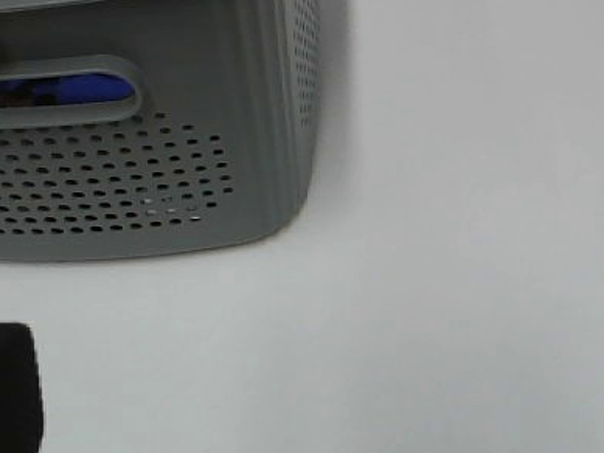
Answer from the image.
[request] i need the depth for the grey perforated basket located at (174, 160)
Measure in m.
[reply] 0.368 m
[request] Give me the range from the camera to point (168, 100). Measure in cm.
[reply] 33.3 cm
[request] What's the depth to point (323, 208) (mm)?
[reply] 452 mm
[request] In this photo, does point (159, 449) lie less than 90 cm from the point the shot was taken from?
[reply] yes
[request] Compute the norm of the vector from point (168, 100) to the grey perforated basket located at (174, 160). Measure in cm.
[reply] 4.3 cm
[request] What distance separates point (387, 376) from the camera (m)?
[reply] 0.387 m
